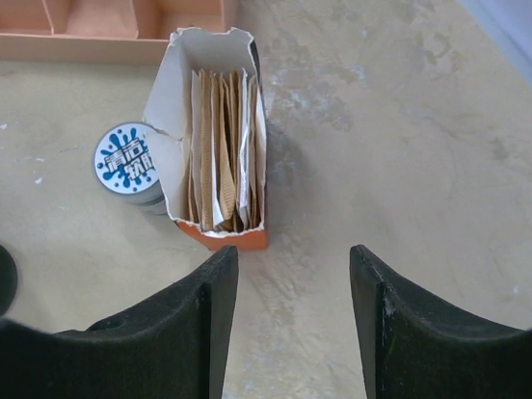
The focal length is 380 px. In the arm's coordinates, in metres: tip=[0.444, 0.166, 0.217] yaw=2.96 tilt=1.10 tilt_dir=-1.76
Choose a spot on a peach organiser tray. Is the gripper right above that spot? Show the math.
Peach organiser tray: pixel (44, 18)
Going straight down, the gripper lands at: (294, 275)
Offset right in the image ≈ -0.245 m
Offset up in the image ≈ 0.247 m
Image right, in the arm's axes = (cos(yaw), sin(yaw)) = (cos(2.96), sin(2.96)) = (-0.984, 0.181)
Image up, in the arm's axes = (-sin(yaw), cos(yaw)) = (-0.181, -0.984)
Move = offset right × image right + offset up × image up = -0.245 × (-0.984, 0.181) + 0.247 × (-0.181, -0.984) = (0.196, -0.287) m
New position = tip + move = (0.444, 0.166) + (0.196, -0.287) = (0.640, -0.121) m
Distance to move = √(0.196² + (-0.287)²) = 0.348 m
Lined up (within 0.02 m)? 0.348 ≥ 0.02, so no
